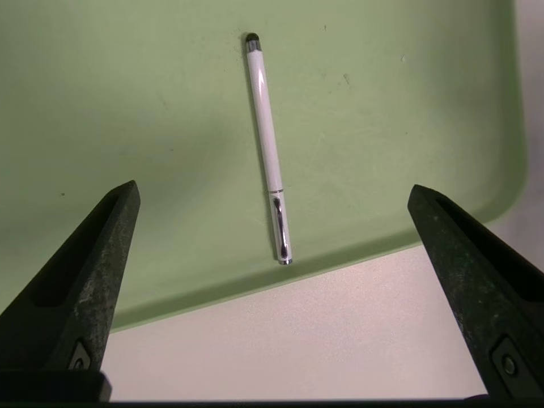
Find the distance between the pen at 267,149 and the camera. Measure in metres. 0.221
How far off is the pen at 267,149 from point 241,183 in metres? 0.026
From where this photo was taken, how far away is point 241,183 in metres? 0.226
If I'm looking through this camera, how far away is point 479,148 in metres? 0.260
Compute the depth of point 353,317 in camera coordinates. Measure in metres. 0.261
